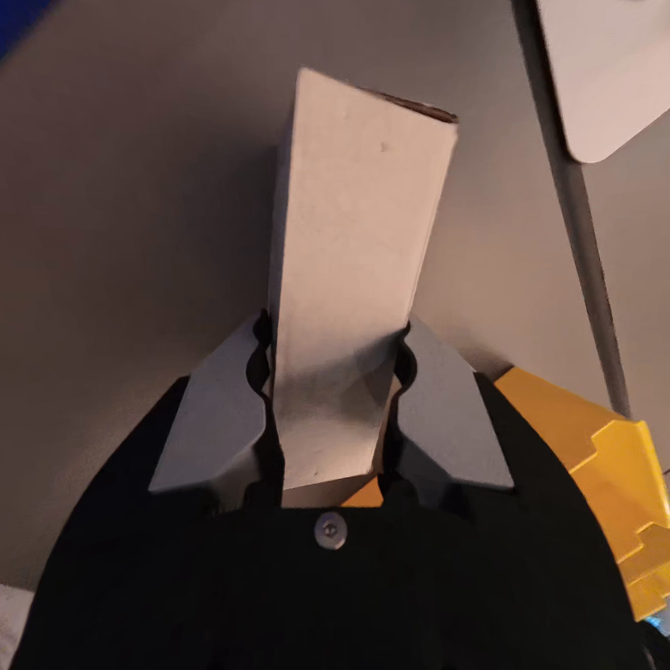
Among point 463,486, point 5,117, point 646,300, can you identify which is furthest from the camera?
point 646,300

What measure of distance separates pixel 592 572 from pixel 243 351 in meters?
0.101

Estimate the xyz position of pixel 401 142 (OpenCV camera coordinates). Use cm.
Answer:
(2.0, -5.9, 8.6)

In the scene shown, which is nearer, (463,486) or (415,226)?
(463,486)

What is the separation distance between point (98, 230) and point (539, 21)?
0.961ft

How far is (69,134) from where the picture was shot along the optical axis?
0.145 metres

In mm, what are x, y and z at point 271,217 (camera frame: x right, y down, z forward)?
(-41, -76, 182)

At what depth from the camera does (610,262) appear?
259 millimetres

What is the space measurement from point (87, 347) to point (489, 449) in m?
0.237

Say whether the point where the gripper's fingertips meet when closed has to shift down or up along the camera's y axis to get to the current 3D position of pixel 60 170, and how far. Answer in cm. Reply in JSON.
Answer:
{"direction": "up", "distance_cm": 7.5}

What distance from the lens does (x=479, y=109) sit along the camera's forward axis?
7.21 inches

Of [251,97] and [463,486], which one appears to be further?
[251,97]

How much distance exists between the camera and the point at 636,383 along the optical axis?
346mm

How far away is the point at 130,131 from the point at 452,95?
19.0cm

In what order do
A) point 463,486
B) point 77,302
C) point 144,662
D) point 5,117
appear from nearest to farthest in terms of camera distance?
point 144,662
point 463,486
point 5,117
point 77,302

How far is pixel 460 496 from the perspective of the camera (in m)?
0.060

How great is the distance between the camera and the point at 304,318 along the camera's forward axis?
101 mm

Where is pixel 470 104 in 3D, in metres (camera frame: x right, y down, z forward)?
(0.088, -0.148, 0.181)

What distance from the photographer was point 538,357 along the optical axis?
0.290m

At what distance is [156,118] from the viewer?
5.91 inches

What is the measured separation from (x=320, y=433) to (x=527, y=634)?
92 millimetres

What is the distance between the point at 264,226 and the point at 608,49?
9.85 inches

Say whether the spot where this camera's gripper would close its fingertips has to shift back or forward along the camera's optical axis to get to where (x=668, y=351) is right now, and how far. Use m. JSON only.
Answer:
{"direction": "forward", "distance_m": 0.180}

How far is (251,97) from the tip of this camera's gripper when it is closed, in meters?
0.126

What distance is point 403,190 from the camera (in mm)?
91

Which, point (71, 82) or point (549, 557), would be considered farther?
point (71, 82)

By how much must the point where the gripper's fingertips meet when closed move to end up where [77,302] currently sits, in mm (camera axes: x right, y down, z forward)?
(-160, -8, 23)
